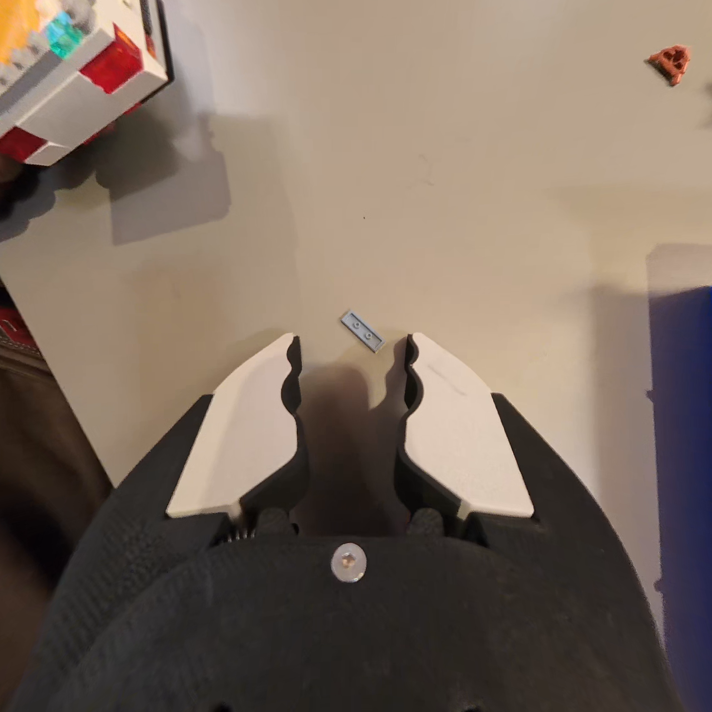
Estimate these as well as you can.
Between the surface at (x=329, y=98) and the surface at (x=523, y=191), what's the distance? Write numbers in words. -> Twelve centimetres.
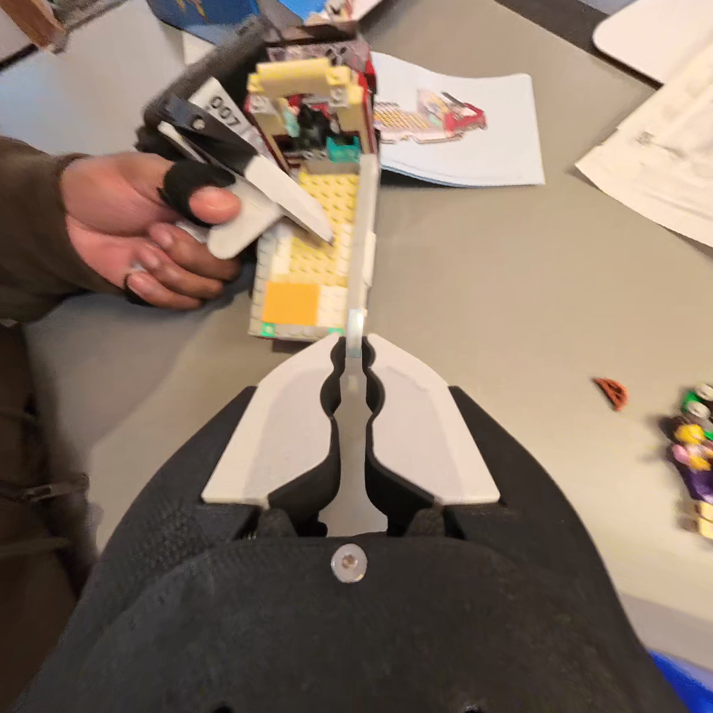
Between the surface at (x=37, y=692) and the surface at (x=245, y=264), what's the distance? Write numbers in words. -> Twenty-six centimetres.
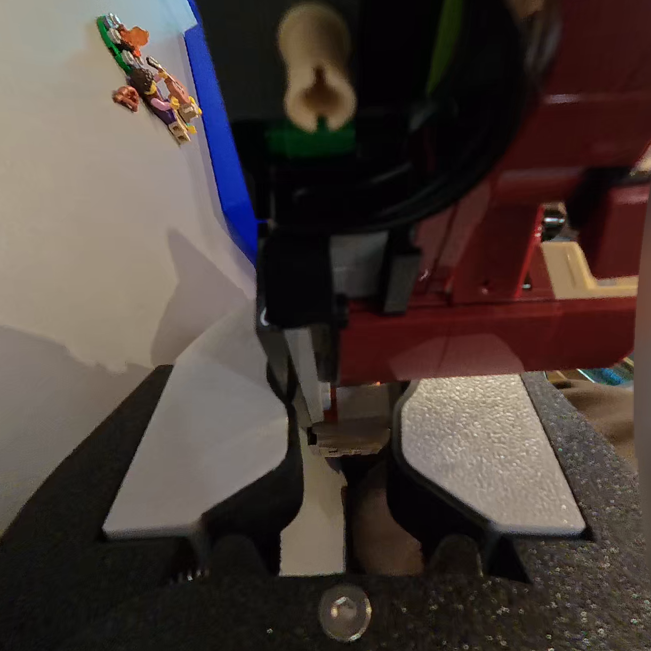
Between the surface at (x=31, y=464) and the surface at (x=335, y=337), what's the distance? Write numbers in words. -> Nine centimetres.
